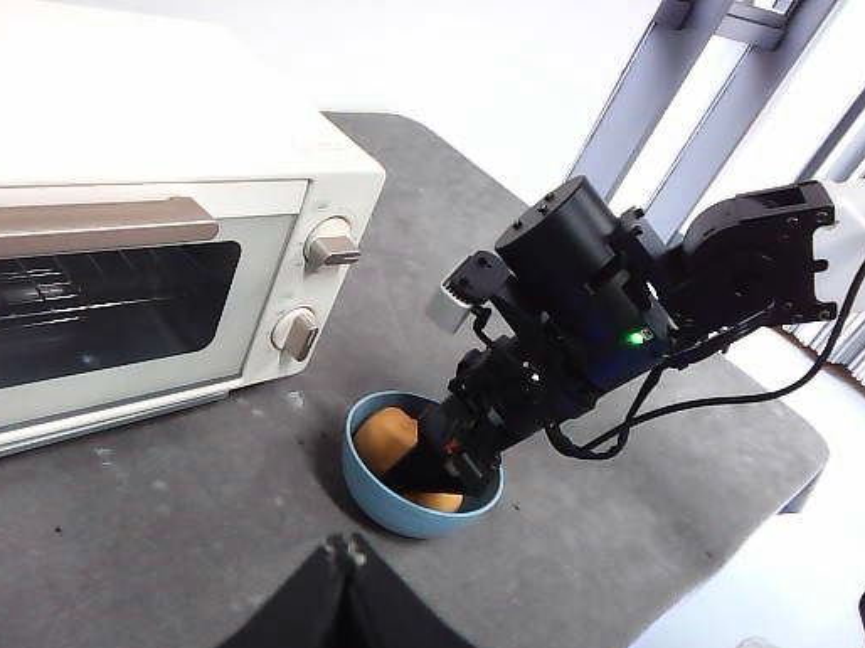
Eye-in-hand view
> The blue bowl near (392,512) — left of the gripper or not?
nope
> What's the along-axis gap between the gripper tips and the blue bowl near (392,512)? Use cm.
35.0
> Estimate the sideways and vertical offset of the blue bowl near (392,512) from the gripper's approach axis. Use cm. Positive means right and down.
[3.2, 17.6]
